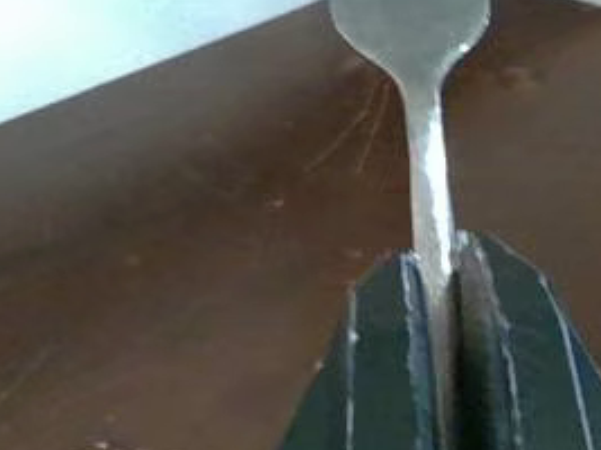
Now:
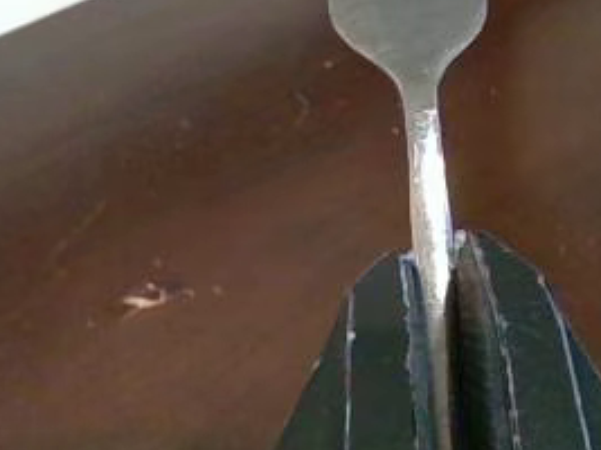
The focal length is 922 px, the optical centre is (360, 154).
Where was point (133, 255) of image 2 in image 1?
[81, 409]
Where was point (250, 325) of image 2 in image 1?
out of view
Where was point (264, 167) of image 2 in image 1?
[216, 314]
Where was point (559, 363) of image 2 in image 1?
on the gripper
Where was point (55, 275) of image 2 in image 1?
out of view
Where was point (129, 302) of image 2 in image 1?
out of view
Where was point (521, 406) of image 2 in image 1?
on the gripper
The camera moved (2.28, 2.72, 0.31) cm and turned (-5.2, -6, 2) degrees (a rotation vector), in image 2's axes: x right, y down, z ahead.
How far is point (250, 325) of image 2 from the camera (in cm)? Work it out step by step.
In image 1: out of view, so can't triangulate
Estimated depth ≈ 31.0 cm
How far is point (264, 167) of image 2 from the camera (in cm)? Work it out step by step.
In image 1: (216, 314)
Lens distortion: small
Without the rotation = (216, 314) rotated by (5.2, 6, -2) degrees = (319, 231)
Shift in y = 231 − 167 = 64 px
Pixels from centre = 231 − 154 = 77 px
Depth = (focal length × move down − pixels from centre × move ahead) ÷ shift = (922 × 2.72 − 77 × 0.31) ÷ 64 = (2507.84 − 23.87) ÷ 64 = 2483.97 ÷ 64 = 38.8 cm
